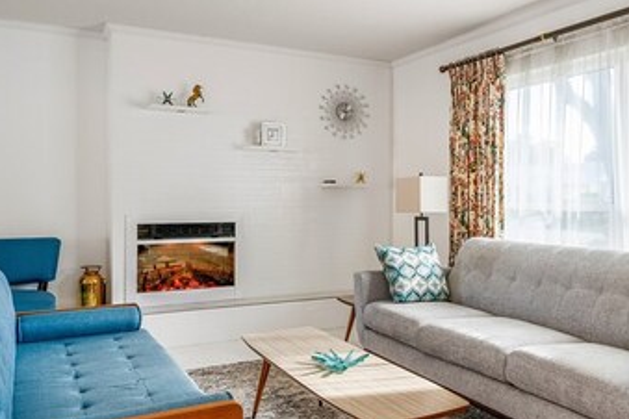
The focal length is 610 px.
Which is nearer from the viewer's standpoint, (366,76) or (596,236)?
(596,236)

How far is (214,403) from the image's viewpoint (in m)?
1.98

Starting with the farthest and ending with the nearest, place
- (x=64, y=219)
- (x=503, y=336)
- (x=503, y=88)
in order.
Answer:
(x=64, y=219) → (x=503, y=88) → (x=503, y=336)

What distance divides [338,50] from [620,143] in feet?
9.71

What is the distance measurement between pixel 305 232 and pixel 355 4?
2313 millimetres

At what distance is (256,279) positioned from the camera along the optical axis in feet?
18.6

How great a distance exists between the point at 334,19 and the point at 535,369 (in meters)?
3.09

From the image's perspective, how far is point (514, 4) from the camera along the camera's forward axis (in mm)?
4128

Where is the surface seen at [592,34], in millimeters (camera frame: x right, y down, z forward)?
(1789, -1130, 3727)

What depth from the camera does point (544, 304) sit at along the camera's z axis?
3453mm

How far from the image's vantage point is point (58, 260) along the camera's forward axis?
17.0 ft

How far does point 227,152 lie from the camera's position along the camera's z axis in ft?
18.3

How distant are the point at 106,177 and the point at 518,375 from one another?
12.5ft

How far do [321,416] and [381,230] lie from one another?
3.06 meters

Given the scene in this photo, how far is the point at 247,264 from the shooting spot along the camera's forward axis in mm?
5637

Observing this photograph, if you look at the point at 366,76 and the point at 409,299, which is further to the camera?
the point at 366,76

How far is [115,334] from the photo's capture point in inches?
139

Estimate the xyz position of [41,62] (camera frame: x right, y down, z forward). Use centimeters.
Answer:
(-211, -117, 523)

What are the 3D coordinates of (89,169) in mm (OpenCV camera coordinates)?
(-1801, -330, 5379)

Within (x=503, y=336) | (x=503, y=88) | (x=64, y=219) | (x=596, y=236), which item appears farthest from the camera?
(x=64, y=219)

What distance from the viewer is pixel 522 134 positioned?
4400 millimetres

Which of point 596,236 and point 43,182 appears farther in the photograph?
point 43,182

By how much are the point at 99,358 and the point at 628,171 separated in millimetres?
3037
